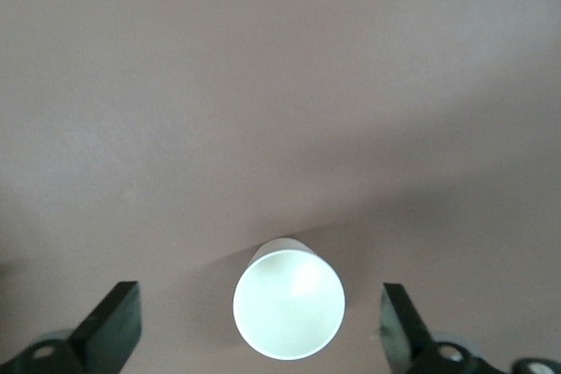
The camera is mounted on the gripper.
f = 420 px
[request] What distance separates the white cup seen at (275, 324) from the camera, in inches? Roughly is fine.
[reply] 11
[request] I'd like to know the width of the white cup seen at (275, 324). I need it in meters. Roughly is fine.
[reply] 0.07
